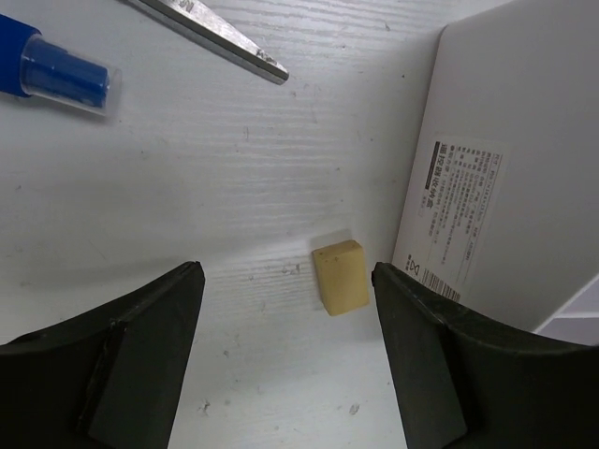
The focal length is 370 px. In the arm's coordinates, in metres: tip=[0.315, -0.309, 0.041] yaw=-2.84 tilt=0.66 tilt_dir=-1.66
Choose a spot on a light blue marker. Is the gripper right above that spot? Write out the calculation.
Light blue marker: pixel (38, 67)
Spot straight below the gripper: (273, 248)
Gap right in the image ≈ -0.076 m
Gap up in the image ≈ 0.075 m
Image right, in the arm's axes = (cos(yaw), sin(yaw)) = (cos(-2.84), sin(-2.84)) = (-0.955, -0.297)
Image up, in the arm's axes = (-sin(yaw), cos(yaw)) = (0.297, -0.955)
Move = gap right * image right + gap up * image up = -0.076 * (-0.955, -0.297) + 0.075 * (0.297, -0.955) = (0.095, -0.049) m
New position = tip + move = (0.315, -0.309) + (0.095, -0.049) = (0.410, -0.358) m
Distance to move = sqrt(0.095^2 + (-0.049)^2) = 0.107 m
Lined up (within 0.02 m)? 0.107 >= 0.02, so no
